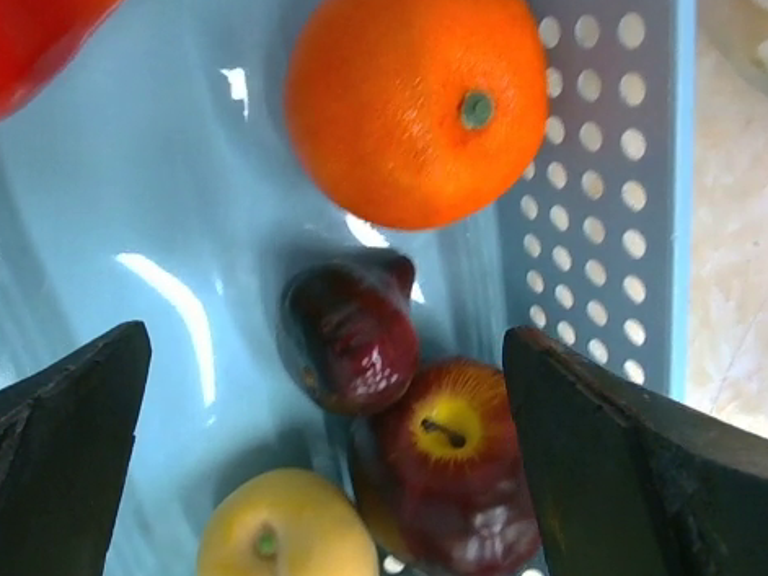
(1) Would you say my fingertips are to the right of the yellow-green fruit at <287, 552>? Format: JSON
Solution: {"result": true}
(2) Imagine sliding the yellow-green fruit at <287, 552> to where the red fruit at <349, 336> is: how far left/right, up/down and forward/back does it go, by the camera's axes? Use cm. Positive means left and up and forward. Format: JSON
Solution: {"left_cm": -2.0, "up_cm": 7.3, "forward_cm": -1.7}
